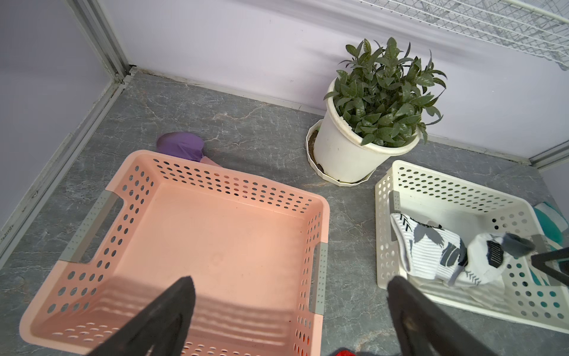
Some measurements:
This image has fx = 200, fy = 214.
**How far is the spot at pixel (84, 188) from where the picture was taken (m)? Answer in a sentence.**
The range from the camera to the spot at pixel (84, 188) is 0.328 m.

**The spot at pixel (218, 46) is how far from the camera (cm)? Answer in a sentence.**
From the viewpoint of this photo, the spot at pixel (218, 46) is 42.7 cm away.

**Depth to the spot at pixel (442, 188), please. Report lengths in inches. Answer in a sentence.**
Measured from the camera, the spot at pixel (442, 188) is 16.1 in away.

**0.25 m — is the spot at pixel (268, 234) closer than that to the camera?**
no

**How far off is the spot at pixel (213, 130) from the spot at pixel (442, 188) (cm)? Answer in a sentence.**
The distance of the spot at pixel (442, 188) from the spot at pixel (213, 130) is about 48.9 cm.

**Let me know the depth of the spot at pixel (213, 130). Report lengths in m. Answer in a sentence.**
Looking through the camera, the spot at pixel (213, 130) is about 0.425 m away.

